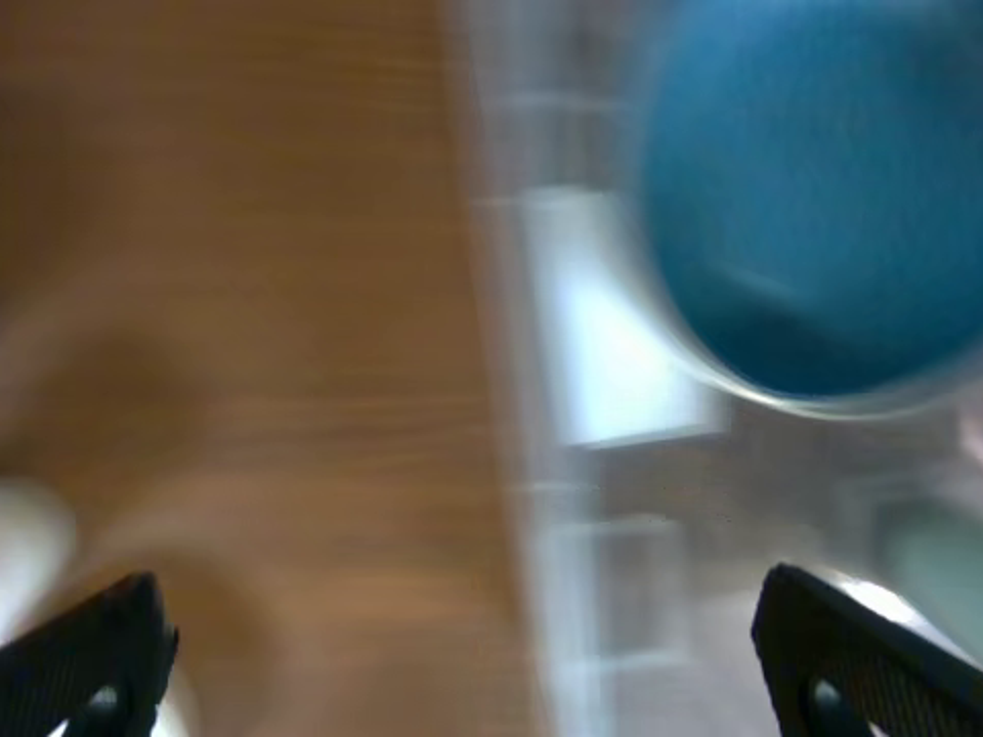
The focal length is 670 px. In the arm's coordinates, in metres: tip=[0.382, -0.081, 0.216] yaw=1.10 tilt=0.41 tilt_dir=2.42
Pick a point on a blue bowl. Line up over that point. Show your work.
Blue bowl: at (875, 136)
Spot straight below the gripper: (417, 413)
Offset right in the image ≈ 0.202 m
Offset up in the image ≈ 0.128 m
Image right, in the arm's axes = (cos(yaw), sin(yaw)) = (cos(1.10), sin(1.10)) = (0.454, 0.891)
Image up, in the arm's axes = (-sin(yaw), cos(yaw)) = (-0.891, 0.454)
Move = offset right × image right + offset up × image up = 0.202 × (0.454, 0.891) + 0.128 × (-0.891, 0.454) = (-0.022, 0.238) m
Target = tip + move = (0.382, -0.081) + (-0.022, 0.238) = (0.360, 0.157) m
Length of the move = √((-0.022)² + 0.238²) = 0.239 m
Lined up before moving (within 0.02 m)? 0.239 ≥ 0.02, so no
